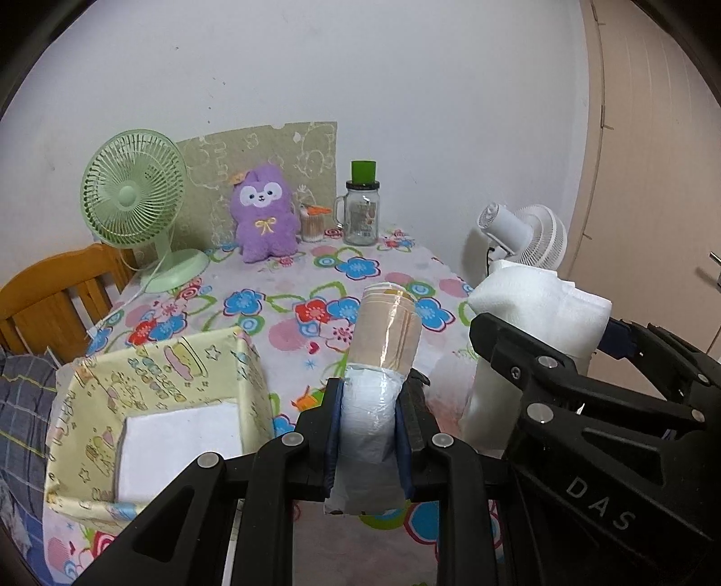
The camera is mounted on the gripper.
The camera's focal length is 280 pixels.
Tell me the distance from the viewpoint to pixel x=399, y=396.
0.105 m

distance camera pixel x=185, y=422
0.230 m

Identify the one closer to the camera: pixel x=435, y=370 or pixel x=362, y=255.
Pixel x=435, y=370

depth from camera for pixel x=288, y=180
0.600 m

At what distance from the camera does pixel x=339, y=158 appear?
0.608 m

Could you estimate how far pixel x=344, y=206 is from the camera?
0.578 m

